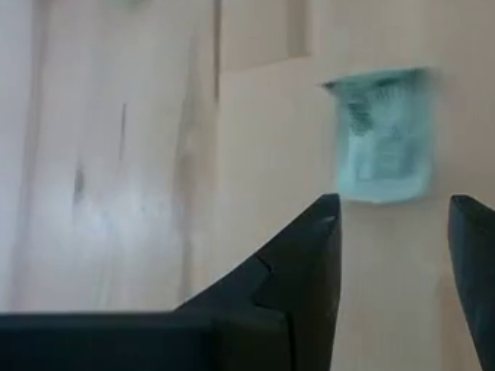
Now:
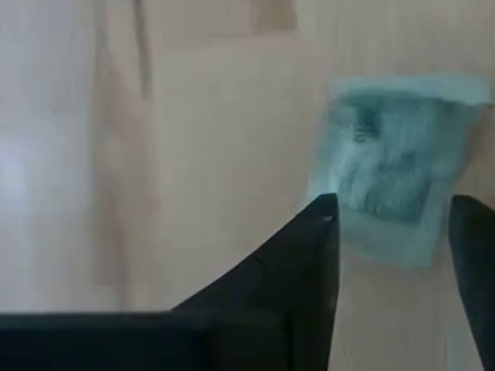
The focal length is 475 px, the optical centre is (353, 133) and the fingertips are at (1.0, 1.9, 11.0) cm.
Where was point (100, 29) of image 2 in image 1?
[193, 59]
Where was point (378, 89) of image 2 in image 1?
[364, 74]
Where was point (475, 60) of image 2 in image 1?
[425, 64]
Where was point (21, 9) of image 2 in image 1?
[150, 48]
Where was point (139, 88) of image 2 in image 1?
[213, 96]
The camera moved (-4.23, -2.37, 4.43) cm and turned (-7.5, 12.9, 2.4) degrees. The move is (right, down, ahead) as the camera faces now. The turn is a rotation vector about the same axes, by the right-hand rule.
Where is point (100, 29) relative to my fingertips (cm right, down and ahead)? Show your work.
Match in image 1: (193, 59)
Lens distortion: small
Without the rotation = (193, 59) rotated by (7.5, -12.9, -2.4) degrees = (49, -9)
Shift in x = 49 - 100 = -51 px
Pixels from centre = 49 - 353 = -304 px
Depth = (focal length · move right - pixels from centre · move ahead) / shift = (475 · (-4.23) - (-304) · 4.43) / (-51) = (-2009.25 - (-1346.72)) / (-51) = -662.53 / (-51) = 13.0 cm
Right of the camera = (x - centre x) · depth / focal length = (100 - 353) · 13.0 / 475 = -6.9 cm
Down from the camera = (y - centre y) · depth / focal length = (29 - 133) · 13.0 / 475 = -2.8 cm
From the fingertips = (right, down, depth) - fingertips = (-6.9, -2.8, 13.0) - (1.0, 1.9, 11.0) = (-7.9, -4.7, 2.0) cm
Between the fingers? no
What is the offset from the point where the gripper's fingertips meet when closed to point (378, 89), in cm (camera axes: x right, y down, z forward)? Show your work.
Match in image 1: (364, 74)
Lens distortion: small
Without the rotation = (364, 74) rotated by (7.5, -12.9, -2.4) degrees = (250, 9)
Shift in x = 250 - 378 = -128 px
Pixels from centre = 250 - 353 = -103 px
Depth = (focal length · move right - pixels from centre · move ahead) / shift = (475 · (-4.23) - (-103) · 4.43) / (-128) = (-2009.25 - (-456.29)) / (-128) = -1552.96 / (-128) = 12.1 cm
Right of the camera = (x - centre x) · depth / focal length = (378 - 353) · 12.1 / 475 = 0.6 cm
Down from the camera = (y - centre y) · depth / focal length = (89 - 133) · 12.1 / 475 = -1.1 cm
From the fingertips = (right, down, depth) - fingertips = (0.6, -1.1, 12.1) - (1.0, 1.9, 11.0) = (-0.4, -3.0, 1.1) cm
Between the fingers? no
